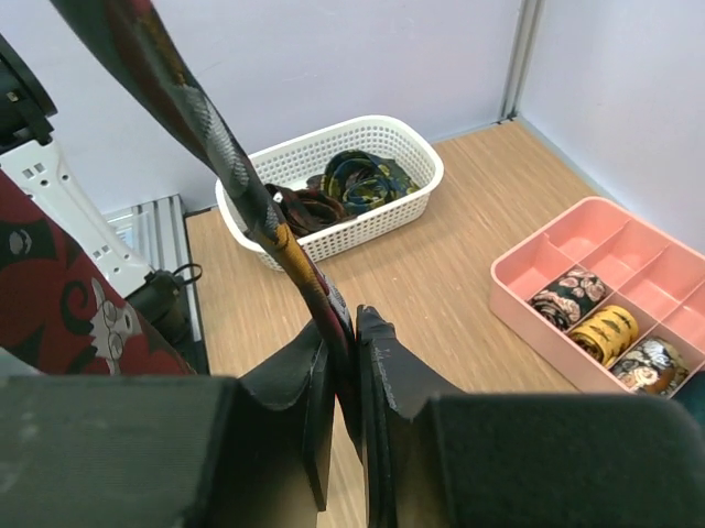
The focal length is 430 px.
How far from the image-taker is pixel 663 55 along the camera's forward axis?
59.6cm

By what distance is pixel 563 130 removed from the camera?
0.821 meters

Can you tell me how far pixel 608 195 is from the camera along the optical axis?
74.8 cm

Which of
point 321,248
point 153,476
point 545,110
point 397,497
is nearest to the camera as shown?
point 153,476

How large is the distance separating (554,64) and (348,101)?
0.387 meters

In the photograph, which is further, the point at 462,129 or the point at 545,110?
the point at 462,129

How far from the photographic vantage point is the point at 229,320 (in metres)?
0.647

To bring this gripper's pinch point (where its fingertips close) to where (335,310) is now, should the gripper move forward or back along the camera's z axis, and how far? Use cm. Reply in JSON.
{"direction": "back", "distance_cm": 4.3}

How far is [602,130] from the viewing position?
0.736 metres

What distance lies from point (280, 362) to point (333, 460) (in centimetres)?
47.0

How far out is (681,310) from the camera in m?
0.581

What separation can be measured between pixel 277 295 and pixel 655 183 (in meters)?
0.617

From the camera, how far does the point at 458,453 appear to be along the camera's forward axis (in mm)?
35

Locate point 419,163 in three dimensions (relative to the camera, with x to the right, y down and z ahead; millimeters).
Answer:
(113, -175, 754)

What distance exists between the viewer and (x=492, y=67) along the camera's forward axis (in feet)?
2.839

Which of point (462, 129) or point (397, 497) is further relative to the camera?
point (462, 129)

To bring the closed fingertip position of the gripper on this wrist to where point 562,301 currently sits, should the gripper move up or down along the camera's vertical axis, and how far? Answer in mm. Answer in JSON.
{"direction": "down", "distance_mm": 29}

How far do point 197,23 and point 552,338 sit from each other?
0.657m

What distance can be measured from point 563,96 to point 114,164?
0.820 meters

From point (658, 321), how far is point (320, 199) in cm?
50.2

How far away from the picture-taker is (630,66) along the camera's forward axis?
64.8cm

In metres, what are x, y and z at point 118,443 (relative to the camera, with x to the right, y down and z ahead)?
(-0.017, 0.013, 0.031)

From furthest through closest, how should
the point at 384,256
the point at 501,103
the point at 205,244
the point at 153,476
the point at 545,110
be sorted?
1. the point at 501,103
2. the point at 545,110
3. the point at 205,244
4. the point at 384,256
5. the point at 153,476

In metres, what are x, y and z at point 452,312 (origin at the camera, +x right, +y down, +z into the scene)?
(0.141, 0.071, 0.623)

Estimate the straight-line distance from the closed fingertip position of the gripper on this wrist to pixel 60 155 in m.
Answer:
0.388

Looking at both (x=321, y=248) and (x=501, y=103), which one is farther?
(x=501, y=103)

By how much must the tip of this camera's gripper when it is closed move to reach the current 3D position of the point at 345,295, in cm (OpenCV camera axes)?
(-1.1, 3.0, 50.9)
